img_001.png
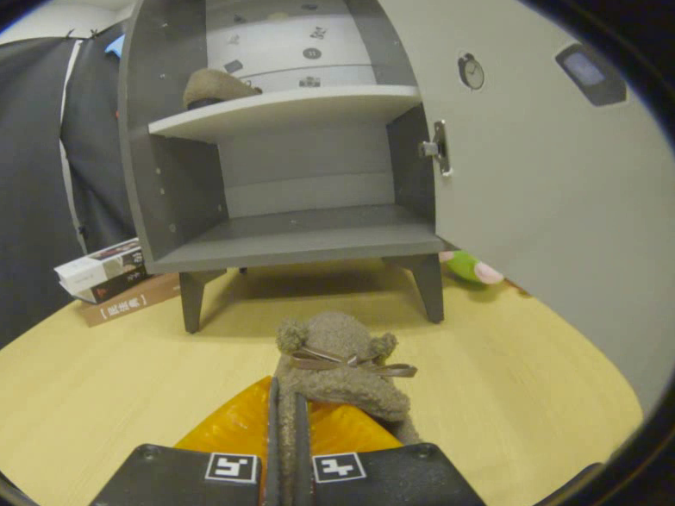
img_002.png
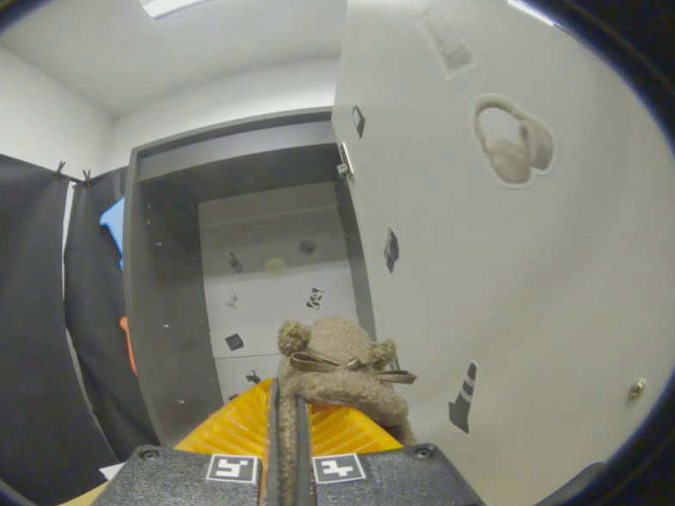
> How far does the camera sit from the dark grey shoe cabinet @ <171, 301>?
17.2 inches
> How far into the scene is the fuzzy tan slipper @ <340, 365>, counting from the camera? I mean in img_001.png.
5.0 inches
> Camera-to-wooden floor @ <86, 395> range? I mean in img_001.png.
6.8 inches
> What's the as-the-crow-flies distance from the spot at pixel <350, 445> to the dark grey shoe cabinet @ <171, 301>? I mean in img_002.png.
18.7 inches
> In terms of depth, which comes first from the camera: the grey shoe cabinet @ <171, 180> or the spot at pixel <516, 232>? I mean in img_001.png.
The spot at pixel <516, 232>
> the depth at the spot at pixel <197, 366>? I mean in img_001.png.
10.4 inches
